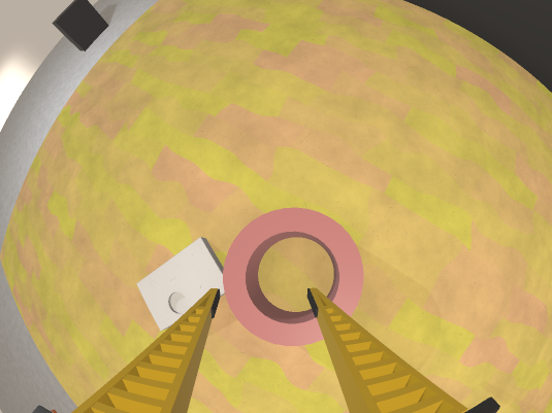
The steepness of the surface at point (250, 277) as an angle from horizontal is 89°.
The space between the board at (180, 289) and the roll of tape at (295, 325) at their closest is 0.5 centimetres.
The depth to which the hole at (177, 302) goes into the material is 0.4 centimetres.
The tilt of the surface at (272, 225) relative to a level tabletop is 0°.
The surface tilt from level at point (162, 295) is 0°.
